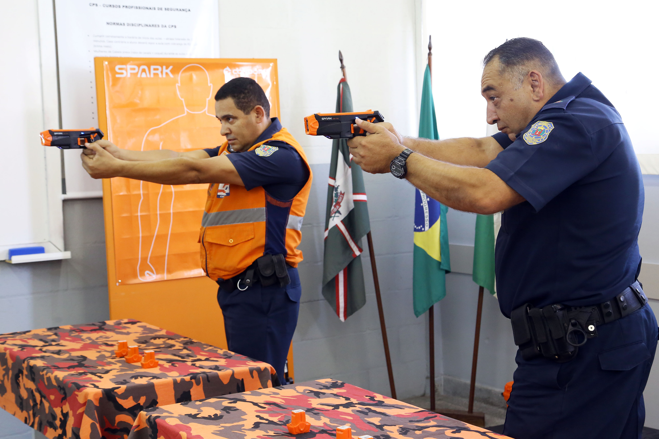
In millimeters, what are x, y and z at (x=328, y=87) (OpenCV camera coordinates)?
(-7, -729, 3156)

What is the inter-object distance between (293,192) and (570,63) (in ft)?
4.83

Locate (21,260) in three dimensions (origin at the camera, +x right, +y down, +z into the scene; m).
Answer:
(-1.31, 0.17, 2.43)

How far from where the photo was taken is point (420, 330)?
139 inches

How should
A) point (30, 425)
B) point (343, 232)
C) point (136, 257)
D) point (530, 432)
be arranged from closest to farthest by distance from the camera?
point (530, 432), point (30, 425), point (136, 257), point (343, 232)

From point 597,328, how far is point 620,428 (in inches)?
9.1

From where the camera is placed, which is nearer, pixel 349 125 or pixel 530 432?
pixel 530 432

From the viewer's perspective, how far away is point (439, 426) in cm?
102

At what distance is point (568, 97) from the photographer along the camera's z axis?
1301mm

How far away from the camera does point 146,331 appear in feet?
6.28

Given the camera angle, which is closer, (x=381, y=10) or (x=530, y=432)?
(x=530, y=432)

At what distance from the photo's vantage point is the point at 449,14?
329 cm

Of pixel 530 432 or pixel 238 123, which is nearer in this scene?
pixel 530 432

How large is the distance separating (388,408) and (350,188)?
6.51ft

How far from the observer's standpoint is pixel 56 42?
8.18 feet

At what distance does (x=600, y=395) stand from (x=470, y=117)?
2.20 metres

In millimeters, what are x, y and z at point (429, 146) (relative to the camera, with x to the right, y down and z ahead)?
(315, -231, 1806)

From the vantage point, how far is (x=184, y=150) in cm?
259

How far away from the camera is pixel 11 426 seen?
2498 millimetres

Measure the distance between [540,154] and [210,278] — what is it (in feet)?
4.44

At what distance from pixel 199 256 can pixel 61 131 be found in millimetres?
822

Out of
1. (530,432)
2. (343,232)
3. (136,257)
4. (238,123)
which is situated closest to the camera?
(530,432)

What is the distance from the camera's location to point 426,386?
3.57 m
